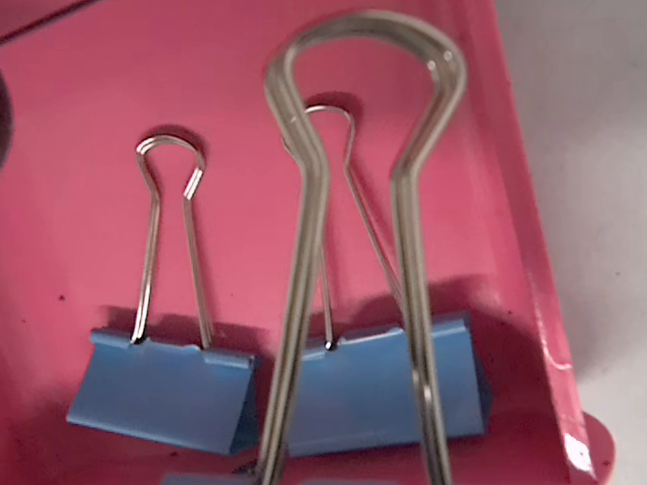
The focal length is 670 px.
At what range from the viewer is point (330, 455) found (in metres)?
0.17

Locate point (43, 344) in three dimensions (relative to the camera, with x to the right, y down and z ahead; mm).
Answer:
(-83, 28, 203)

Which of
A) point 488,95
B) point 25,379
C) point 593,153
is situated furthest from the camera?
point 25,379

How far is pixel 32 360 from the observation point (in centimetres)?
20.4

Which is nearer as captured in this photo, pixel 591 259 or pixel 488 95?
pixel 488 95

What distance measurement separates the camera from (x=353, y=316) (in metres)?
0.17

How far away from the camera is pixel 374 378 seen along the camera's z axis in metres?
0.17

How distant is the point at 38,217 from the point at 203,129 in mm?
58

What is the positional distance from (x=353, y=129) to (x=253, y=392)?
7.0cm

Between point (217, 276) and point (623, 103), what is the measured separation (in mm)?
109

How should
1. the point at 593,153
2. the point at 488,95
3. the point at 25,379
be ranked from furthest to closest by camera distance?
1. the point at 25,379
2. the point at 593,153
3. the point at 488,95

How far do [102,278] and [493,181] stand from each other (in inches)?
4.35

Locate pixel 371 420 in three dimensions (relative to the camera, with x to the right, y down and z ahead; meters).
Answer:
(0.012, 0.040, 0.165)

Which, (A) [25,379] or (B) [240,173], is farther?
(A) [25,379]

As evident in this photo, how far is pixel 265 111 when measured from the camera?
167mm

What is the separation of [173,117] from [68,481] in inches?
4.23

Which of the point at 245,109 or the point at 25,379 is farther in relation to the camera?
the point at 25,379

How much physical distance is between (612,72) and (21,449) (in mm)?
188

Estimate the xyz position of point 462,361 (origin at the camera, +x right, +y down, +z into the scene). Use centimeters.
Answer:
(3.3, 2.6, 15.6)

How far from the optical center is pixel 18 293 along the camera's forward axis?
7.92 inches

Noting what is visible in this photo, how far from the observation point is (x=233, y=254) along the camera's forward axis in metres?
0.18

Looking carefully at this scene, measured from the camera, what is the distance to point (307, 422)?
0.562 ft

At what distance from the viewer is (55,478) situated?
0.21m
